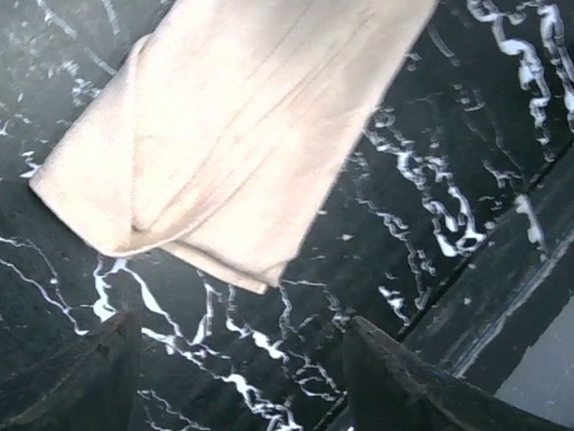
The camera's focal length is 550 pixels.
Give me the side offset to the cloth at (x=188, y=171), measured from the fingertips. Roughly is fine.

left by 3 centimeters

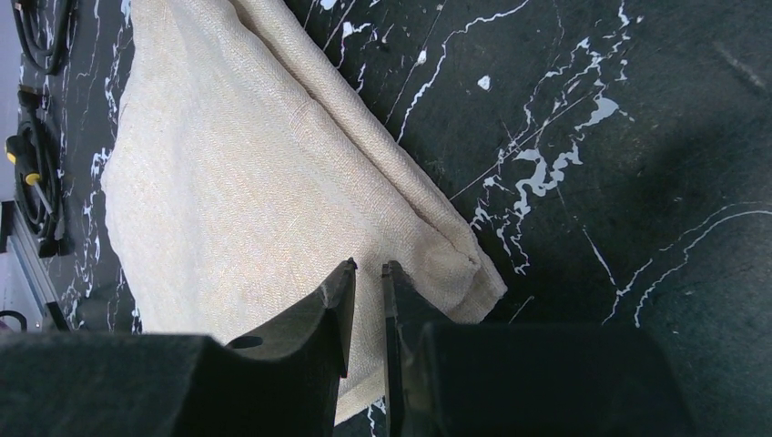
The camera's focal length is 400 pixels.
Give me the side offset to the cloth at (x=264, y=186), measured from the fingertips. Roughly is fine.

left by 5 centimeters

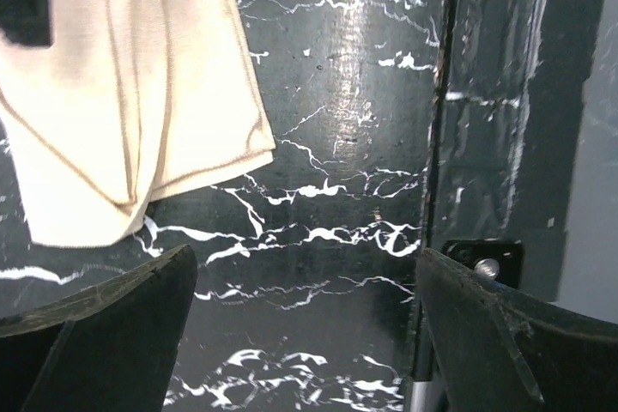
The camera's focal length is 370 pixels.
Give me the side offset to the cloth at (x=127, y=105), measured from the fingertips. Roughly is fine.

left by 11 centimeters

